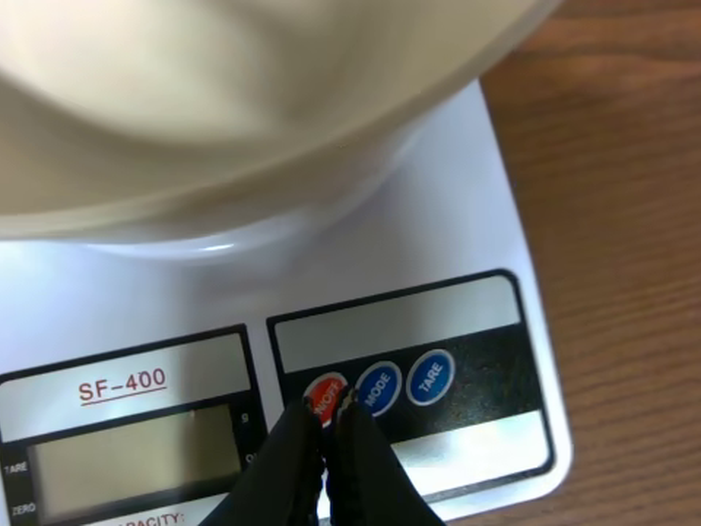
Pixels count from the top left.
> Out of the point at (584, 298) and the display at (130, 460), which is closer in?
the display at (130, 460)
> depth from camera for the white scale at (489, 190)
I need it in millimetres. Roughly is fine. Write numbers in words.
one hundred thirty-one millimetres
> What distance is there between the display at (130, 460) and the white scale at (489, 190) (millimetres)? Roughly is fine. Write numbers in words.
one hundred eighteen millimetres
> Judging by depth only, is the point at (286, 268) nearer to the viewer than the point at (609, 205)?
yes
> How far away does the point at (25, 319) sit from the point where this was shot (millimetres)? Roughly is fine. Write numbers in words.
one hundred nineteen millimetres
> Is the point at (482, 86) more in the foreground than the point at (368, 465)?
no
> How far would I have to move to get from the point at (368, 465) to the point at (286, 268) in a straight line (millimetres)? Roughly is fine. Write numbers in words.
sixty-six millimetres
